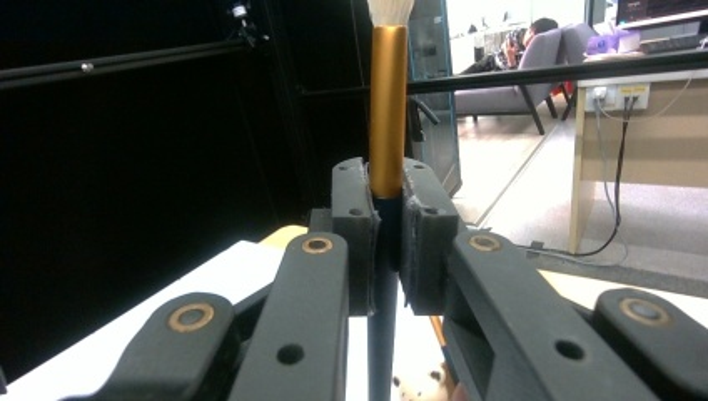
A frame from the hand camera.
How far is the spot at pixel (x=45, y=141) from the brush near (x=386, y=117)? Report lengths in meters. Straight line: 1.143 m.
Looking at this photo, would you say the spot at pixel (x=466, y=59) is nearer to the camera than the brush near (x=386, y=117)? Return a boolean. False
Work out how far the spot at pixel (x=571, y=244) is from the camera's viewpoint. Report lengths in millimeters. About 1515 mm from the camera.
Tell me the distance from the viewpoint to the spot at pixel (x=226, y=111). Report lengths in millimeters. The depth is 1316 mm.
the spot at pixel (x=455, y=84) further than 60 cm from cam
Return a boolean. True
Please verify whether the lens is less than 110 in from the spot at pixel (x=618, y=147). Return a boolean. True
